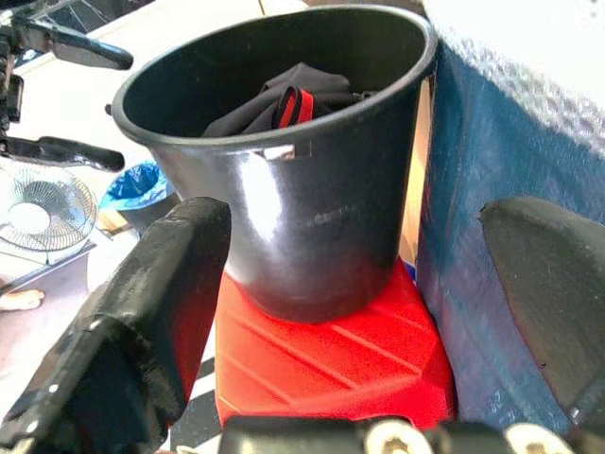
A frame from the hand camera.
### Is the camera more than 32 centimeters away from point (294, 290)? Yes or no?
Yes.

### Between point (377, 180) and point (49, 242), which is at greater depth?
Point (49, 242).

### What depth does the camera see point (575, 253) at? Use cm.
6.8 centimeters.

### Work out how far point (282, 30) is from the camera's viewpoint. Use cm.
46.9 centimeters.

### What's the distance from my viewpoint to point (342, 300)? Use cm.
41.9 centimeters.

